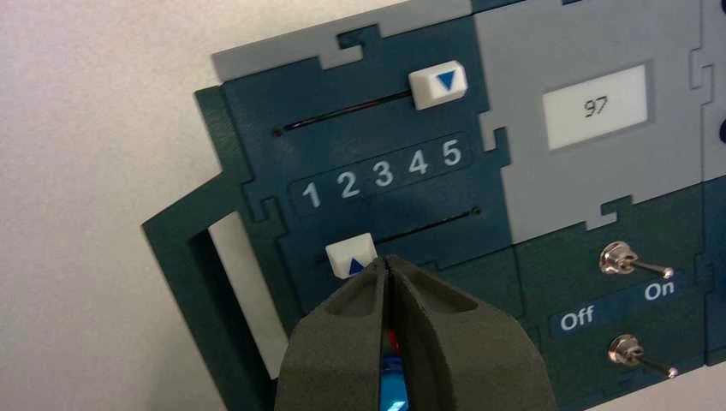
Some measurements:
the bottom slider at [351, 255] camera range (cm): 14.6
the top slider at [438, 84] observed depth (cm): 12.8
width across the top slider at [438, 84] (cm): 1.3
longest extent of the top slider at [438, 84] (cm): 1.9
